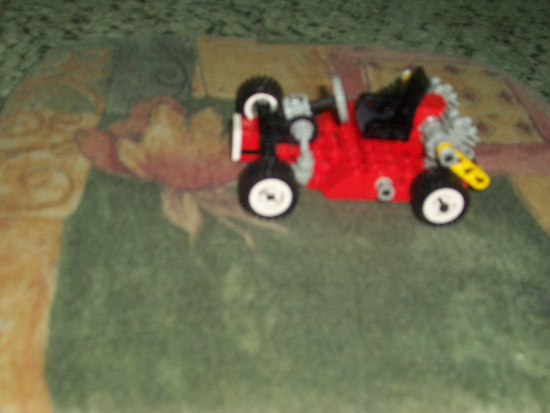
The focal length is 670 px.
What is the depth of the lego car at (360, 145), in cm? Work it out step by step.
Edges: (231, 139), (479, 139)
True size ≈ 11.1 cm
Size in pixels = 479 − 231 = 248 px
Distance = focal length × true size ÷ size in pixels = 670 × 11.1 ÷ 248 = 30.0 cm
